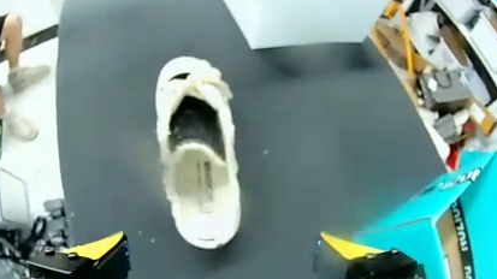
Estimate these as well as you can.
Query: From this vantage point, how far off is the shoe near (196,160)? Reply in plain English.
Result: The distance between the camera and the shoe near (196,160) comes out to 31 cm.
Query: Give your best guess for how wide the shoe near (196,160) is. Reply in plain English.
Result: A gripper closing on the shoe near (196,160) needs an opening of about 8 cm.
